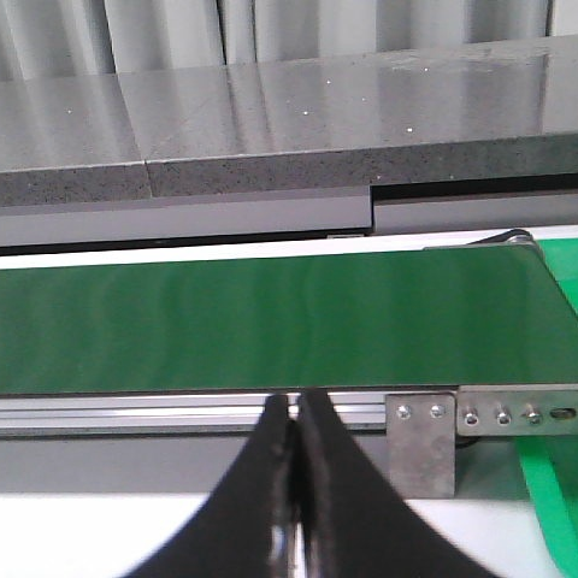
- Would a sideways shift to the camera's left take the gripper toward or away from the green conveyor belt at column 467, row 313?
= away from
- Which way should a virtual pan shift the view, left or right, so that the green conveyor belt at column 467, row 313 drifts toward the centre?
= right
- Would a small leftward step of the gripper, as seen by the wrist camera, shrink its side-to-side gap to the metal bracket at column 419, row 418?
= no
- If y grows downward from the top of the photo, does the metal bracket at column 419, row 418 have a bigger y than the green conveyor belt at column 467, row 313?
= yes
